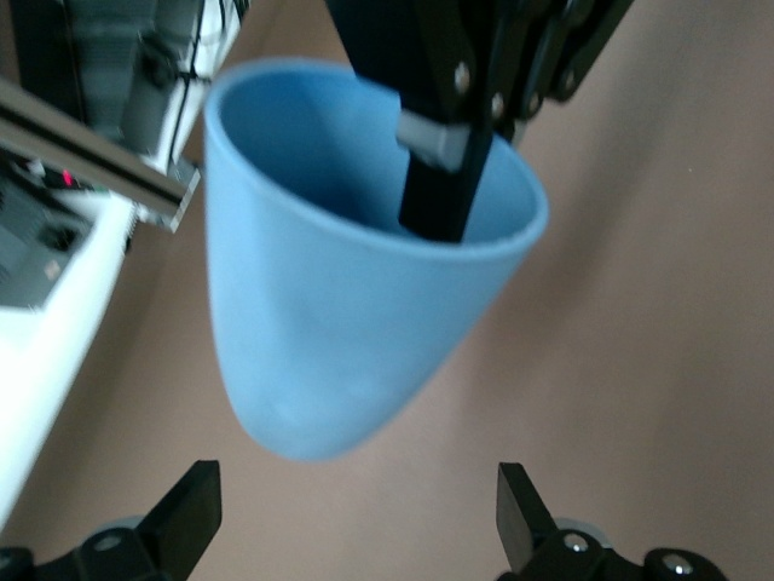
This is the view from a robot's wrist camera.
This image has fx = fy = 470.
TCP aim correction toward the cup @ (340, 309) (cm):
left by 1, then up by 6
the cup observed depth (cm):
15
